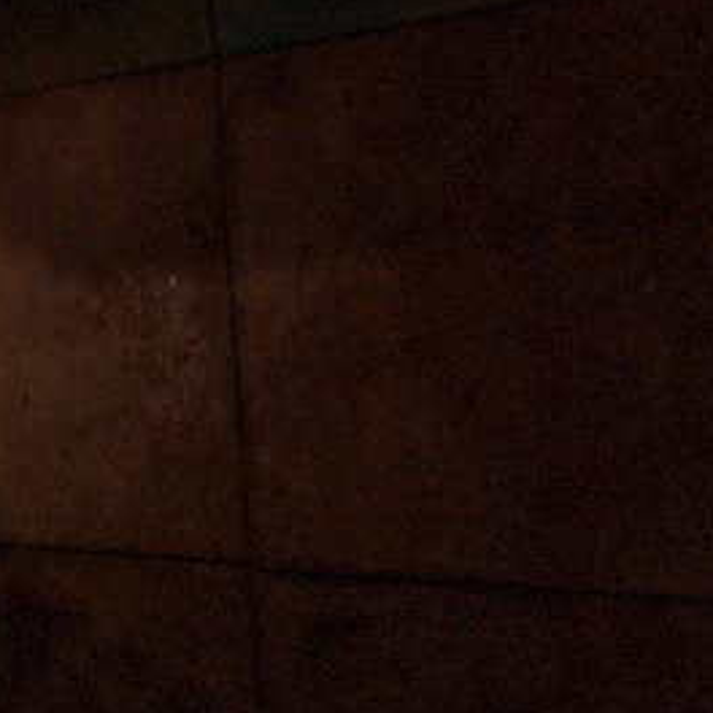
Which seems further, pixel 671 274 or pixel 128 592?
pixel 128 592

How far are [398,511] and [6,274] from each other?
1.43m

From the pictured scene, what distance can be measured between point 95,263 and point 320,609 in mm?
1194

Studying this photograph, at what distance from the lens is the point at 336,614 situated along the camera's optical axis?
102 inches

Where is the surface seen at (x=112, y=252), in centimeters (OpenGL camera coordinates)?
(-77, 32, -263)

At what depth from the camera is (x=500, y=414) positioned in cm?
242

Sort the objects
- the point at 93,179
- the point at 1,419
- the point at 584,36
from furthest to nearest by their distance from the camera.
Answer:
the point at 1,419 > the point at 93,179 > the point at 584,36

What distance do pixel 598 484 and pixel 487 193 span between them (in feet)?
2.51

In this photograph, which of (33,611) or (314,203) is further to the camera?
(33,611)

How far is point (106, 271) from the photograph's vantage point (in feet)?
8.68

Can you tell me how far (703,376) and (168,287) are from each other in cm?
142

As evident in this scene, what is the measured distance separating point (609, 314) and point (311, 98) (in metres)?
0.96

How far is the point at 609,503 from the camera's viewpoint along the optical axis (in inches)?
94.3

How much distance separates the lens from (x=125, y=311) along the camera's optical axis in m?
2.64

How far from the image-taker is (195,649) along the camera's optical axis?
2.72 m

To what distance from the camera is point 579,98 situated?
89.5 inches

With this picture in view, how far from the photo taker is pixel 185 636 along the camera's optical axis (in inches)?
107

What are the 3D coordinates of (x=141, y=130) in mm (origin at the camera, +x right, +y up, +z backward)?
(-667, 700, -2560)

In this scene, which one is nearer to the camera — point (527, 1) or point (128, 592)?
point (527, 1)

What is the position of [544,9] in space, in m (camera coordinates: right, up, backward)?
(0.48, 0.91, -2.26)

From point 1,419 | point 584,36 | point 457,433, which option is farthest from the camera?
point 1,419

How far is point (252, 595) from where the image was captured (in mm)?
2652

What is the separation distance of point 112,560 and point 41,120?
55.8 inches
